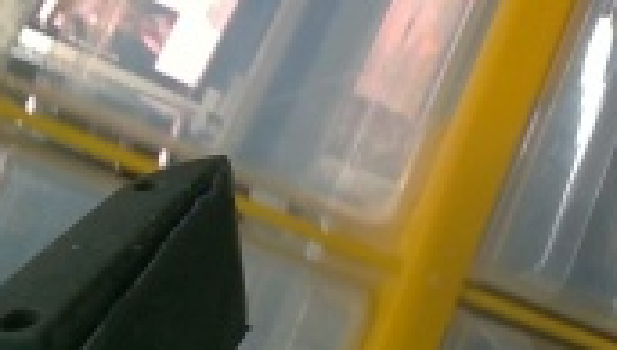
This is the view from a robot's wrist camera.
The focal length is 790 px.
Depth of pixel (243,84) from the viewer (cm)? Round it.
Approx. 14 cm.

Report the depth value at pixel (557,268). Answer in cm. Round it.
Approx. 14 cm.

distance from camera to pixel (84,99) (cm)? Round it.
Approx. 13 cm.

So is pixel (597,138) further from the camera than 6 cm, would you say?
Yes.

